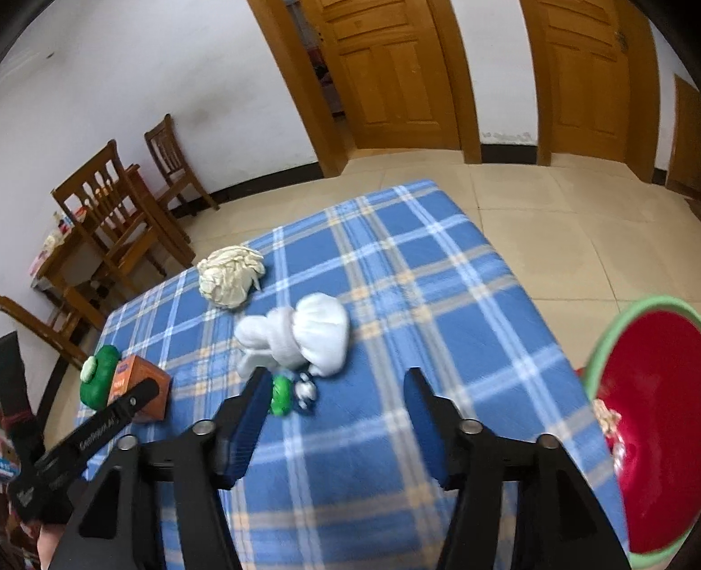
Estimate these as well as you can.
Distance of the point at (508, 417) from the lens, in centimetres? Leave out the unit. 12.4
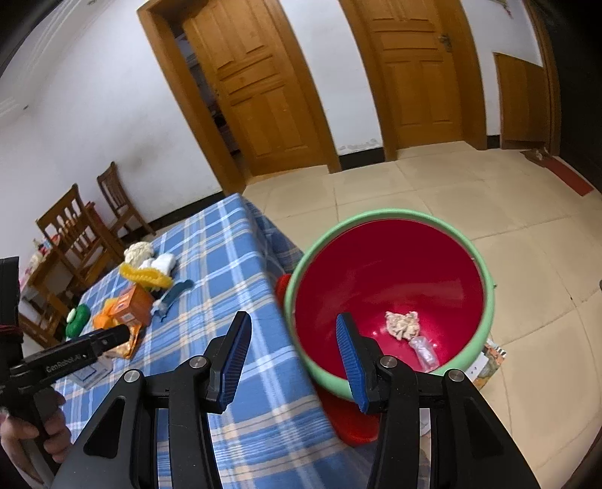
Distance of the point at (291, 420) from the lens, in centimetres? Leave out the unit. 13.6
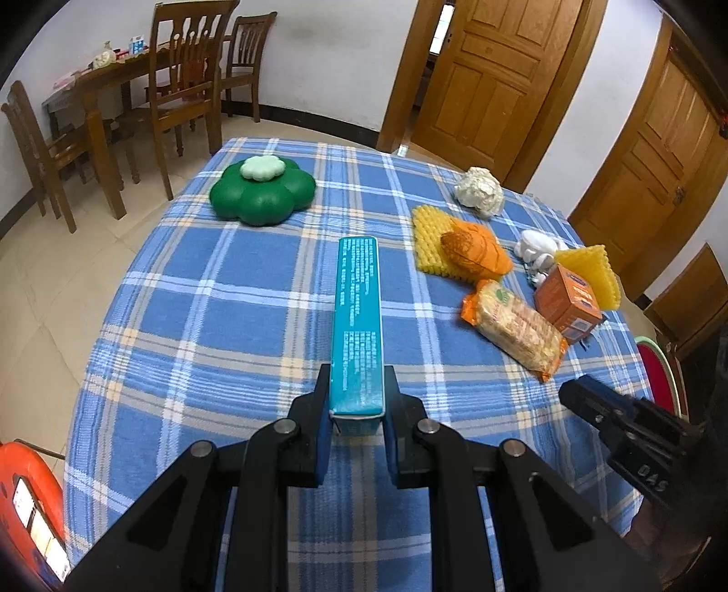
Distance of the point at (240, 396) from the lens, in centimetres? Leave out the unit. 13.7
